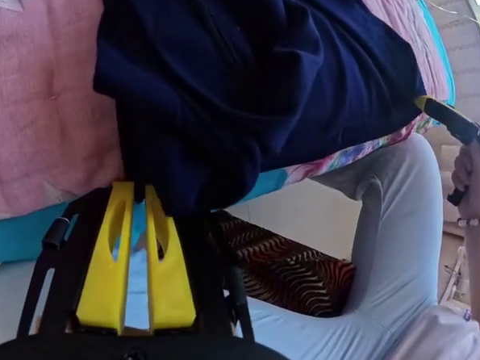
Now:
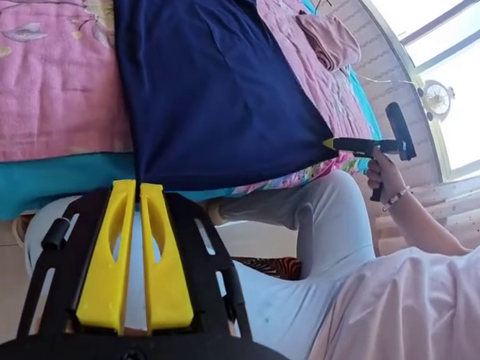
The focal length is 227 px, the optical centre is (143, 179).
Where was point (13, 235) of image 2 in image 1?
hidden
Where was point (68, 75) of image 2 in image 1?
out of view
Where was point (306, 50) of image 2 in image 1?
out of view
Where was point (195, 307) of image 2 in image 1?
on the gripper
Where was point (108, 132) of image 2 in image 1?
[29, 180]
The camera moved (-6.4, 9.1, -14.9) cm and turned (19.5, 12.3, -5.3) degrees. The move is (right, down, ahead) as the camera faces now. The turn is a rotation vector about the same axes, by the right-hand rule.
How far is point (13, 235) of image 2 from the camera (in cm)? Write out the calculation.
In image 1: hidden, so can't triangulate
Estimated depth ≈ 66.3 cm
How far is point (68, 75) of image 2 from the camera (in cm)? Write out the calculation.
In image 1: out of view, so can't triangulate
Estimated depth ≈ 25.0 cm
